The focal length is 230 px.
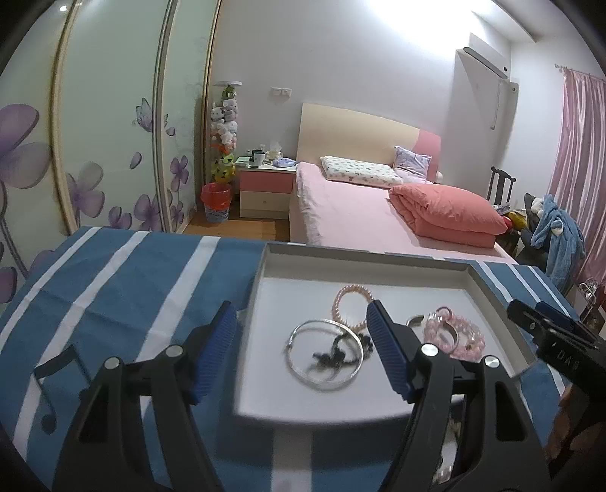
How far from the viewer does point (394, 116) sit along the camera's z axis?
188.0 centimetres

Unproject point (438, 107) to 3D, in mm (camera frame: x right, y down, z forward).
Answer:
(1428, -1463, 1811)

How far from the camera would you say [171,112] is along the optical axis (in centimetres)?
114.8

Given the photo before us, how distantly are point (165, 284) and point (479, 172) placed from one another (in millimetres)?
3243

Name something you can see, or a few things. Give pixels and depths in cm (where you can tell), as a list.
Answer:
- small pink pearl bracelet (350, 299)
- white tray (273, 299): 25.1 cm
- thin silver bangle (303, 375)
- bed (360, 212): 128.9 cm
- dark bead bracelet (330, 356)
- blue striped cloth (114, 288): 21.6 cm

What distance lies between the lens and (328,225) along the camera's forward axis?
111.1cm

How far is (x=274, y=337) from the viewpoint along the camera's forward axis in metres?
0.209

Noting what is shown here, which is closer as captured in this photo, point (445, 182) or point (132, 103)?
point (132, 103)

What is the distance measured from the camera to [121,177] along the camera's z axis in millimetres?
836

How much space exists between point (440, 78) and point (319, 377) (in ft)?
9.101

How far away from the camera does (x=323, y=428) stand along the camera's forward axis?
0.129m

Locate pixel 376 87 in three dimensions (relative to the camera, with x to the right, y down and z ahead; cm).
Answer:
(69.5, -148.9, 172.9)

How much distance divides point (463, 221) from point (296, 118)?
160.9 centimetres

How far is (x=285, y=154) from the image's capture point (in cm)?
203.6

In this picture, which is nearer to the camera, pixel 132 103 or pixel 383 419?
pixel 383 419

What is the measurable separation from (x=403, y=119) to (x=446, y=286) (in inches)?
86.99

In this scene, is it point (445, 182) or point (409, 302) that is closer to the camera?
point (409, 302)

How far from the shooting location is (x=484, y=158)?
82.50 inches
